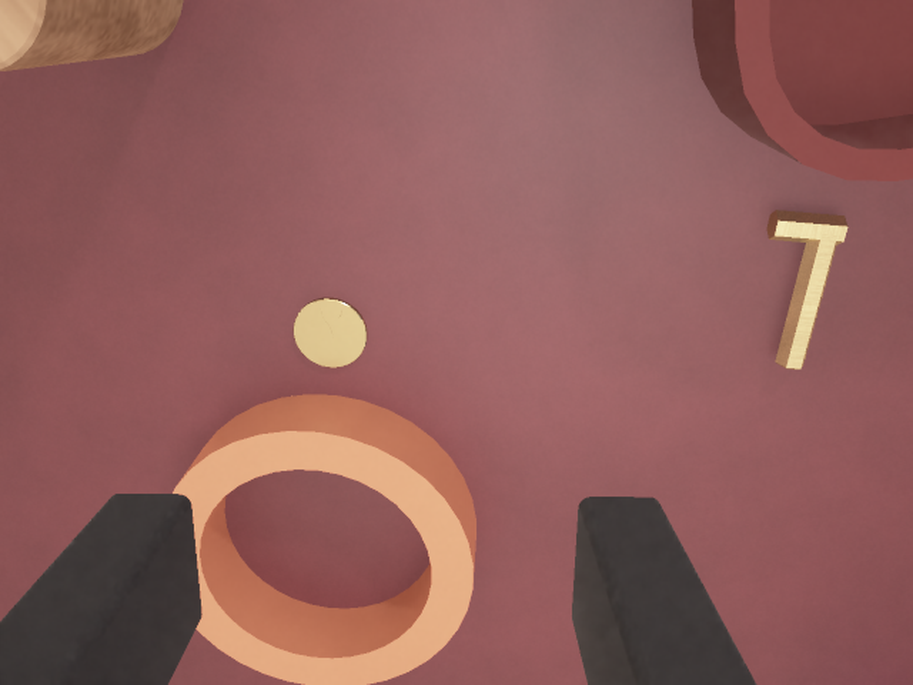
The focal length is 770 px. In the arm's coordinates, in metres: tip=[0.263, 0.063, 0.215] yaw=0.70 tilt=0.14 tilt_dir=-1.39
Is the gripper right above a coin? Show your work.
Coin: at (330, 333)
Spot straight below the gripper: (445, 302)
Offset right in the image ≈ -0.036 m
Offset up in the image ≈ -0.010 m
Image right, in the arm's axes = (cos(yaw), sin(yaw)) = (cos(0.70), sin(0.70)) = (0.765, 0.644)
Image up, in the arm's axes = (-sin(yaw), cos(yaw)) = (-0.644, 0.765)
Move = offset right × image right + offset up × image up = -0.036 × (0.765, 0.644) + (-0.010) × (-0.644, 0.765) = (-0.021, -0.031) m
Target = tip + move = (0.263, 0.063) + (-0.021, -0.031) = (0.242, 0.032) m
Distance to move = √((-0.021)² + (-0.031)²) = 0.037 m
Lined up (within 0.02 m)? 0.037 ≥ 0.02, so no
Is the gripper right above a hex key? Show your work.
Hex key: at (809, 276)
Spot straight below the gripper: (445, 302)
Offset right in the image ≈ 0.104 m
Offset up in the image ≈ 0.015 m
Image right, in the arm's axes = (cos(yaw), sin(yaw)) = (cos(0.70), sin(0.70)) = (0.765, 0.644)
Image up, in the arm's axes = (-sin(yaw), cos(yaw)) = (-0.644, 0.765)
Move = offset right × image right + offset up × image up = 0.104 × (0.765, 0.644) + 0.015 × (-0.644, 0.765) = (0.070, 0.078) m
Target = tip + move = (0.263, 0.063) + (0.070, 0.078) = (0.333, 0.141) m
Distance to move = √(0.070² + 0.078²) = 0.105 m
Lined up (within 0.02 m)? 0.105 ≥ 0.02, so no
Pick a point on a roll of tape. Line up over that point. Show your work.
Roll of tape: at (301, 627)
Spot straight below the gripper: (445, 302)
Offset right in the image ≈ -0.050 m
Offset up in the image ≈ -0.121 m
Image right, in the arm's axes = (cos(yaw), sin(yaw)) = (cos(0.70), sin(0.70)) = (0.765, 0.644)
Image up, in the arm's axes = (-sin(yaw), cos(yaw)) = (-0.644, 0.765)
Move = offset right × image right + offset up × image up = -0.050 × (0.765, 0.644) + (-0.121) × (-0.644, 0.765) = (0.040, -0.125) m
Target = tip + move = (0.263, 0.063) + (0.040, -0.125) = (0.303, -0.062) m
Distance to move = √(0.040² + (-0.125)²) = 0.131 m
Lined up before moving (within 0.02 m)? 0.131 ≥ 0.02, so no
